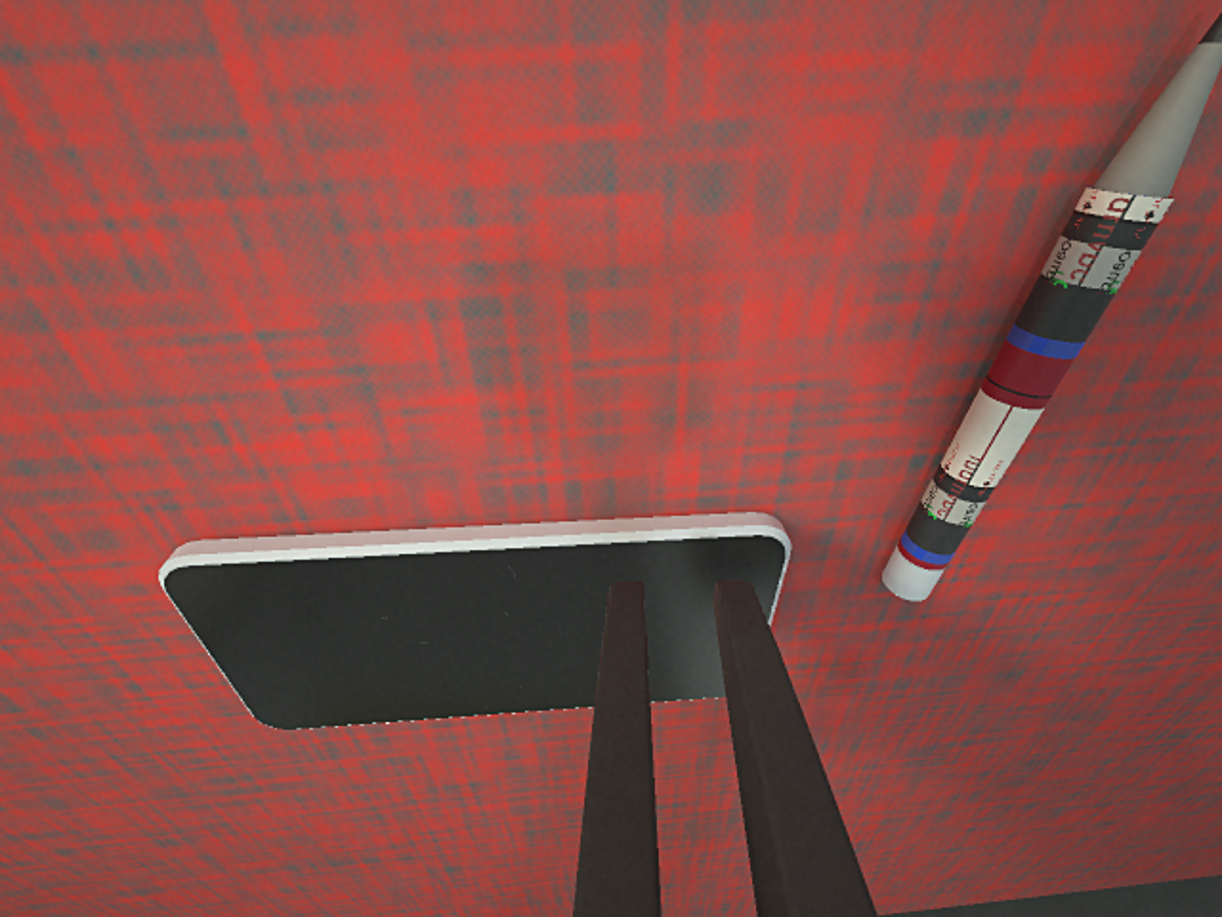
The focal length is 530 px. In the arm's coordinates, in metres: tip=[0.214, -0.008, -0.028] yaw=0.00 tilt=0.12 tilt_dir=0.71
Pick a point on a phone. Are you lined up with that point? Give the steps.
Phone: at (463, 614)
Spot straight below the gripper: (652, 479)
Gap right in the picture ≈ -0.051 m
Gap up in the picture ≈ -0.034 m
Picture right, in the arm's axes = (cos(yaw), sin(yaw)) = (cos(0.00), sin(0.00)) = (1.000, 0.000)
Picture up, in the arm's axes = (-sin(yaw), cos(yaw)) = (0.000, 1.000)
Move = gap right * picture right + gap up * picture up = -0.051 * (1.000, 0.000) + (-0.034) * (0.000, 1.000) = (-0.051, -0.034) m
New position = tip + move = (0.214, -0.008) + (-0.051, -0.034) = (0.163, -0.042) m
Length of the move = sqrt((-0.051)^2 + (-0.034)^2) = 0.061 m
Lined up (within 0.02 m)? 0.061 >= 0.02, so no
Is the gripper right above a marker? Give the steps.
Marker: at (1056, 321)
Spot straight below the gripper: (652, 479)
Gap right in the picture ≈ 0.077 m
Gap up in the picture ≈ 0.040 m
Picture right, in the arm's axes = (cos(yaw), sin(yaw)) = (cos(0.00), sin(0.00)) = (1.000, 0.000)
Picture up, in the arm's axes = (-sin(yaw), cos(yaw)) = (0.000, 1.000)
Move = gap right * picture right + gap up * picture up = 0.077 * (1.000, 0.000) + 0.040 * (0.000, 1.000) = (0.077, 0.040) m
New position = tip + move = (0.214, -0.008) + (0.077, 0.040) = (0.291, 0.032) m
Length of the move = sqrt(0.077^2 + 0.040^2) = 0.087 m
Lined up (within 0.02 m)? 0.087 >= 0.02, so no
